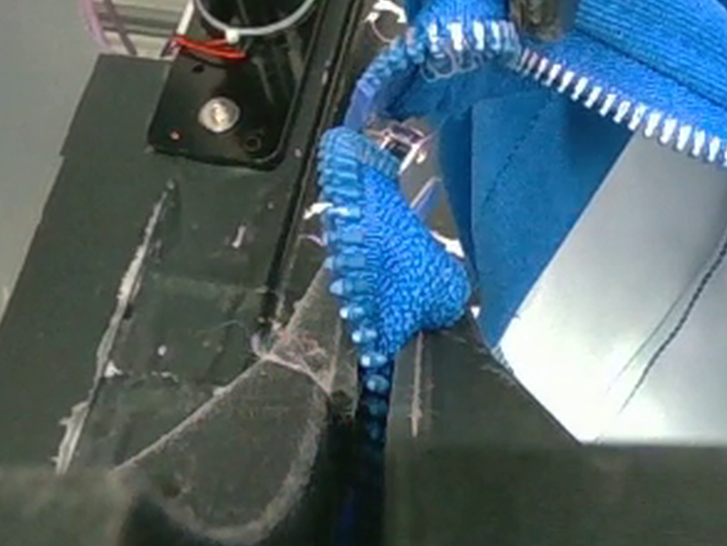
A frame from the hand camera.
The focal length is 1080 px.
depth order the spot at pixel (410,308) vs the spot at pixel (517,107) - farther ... the spot at pixel (517,107)
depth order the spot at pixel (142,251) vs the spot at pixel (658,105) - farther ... the spot at pixel (142,251)
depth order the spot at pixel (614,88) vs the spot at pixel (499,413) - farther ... the spot at pixel (614,88)
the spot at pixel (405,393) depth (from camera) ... 10 centimeters
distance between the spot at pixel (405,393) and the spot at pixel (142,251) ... 44 centimeters
